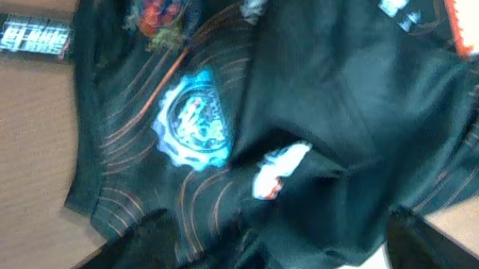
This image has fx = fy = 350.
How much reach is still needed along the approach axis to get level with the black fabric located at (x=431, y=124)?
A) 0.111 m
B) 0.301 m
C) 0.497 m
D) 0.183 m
A) 0.111 m
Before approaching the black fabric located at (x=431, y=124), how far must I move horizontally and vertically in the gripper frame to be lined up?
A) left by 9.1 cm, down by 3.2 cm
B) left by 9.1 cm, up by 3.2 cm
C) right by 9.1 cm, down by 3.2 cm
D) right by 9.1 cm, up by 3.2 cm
C) right by 9.1 cm, down by 3.2 cm
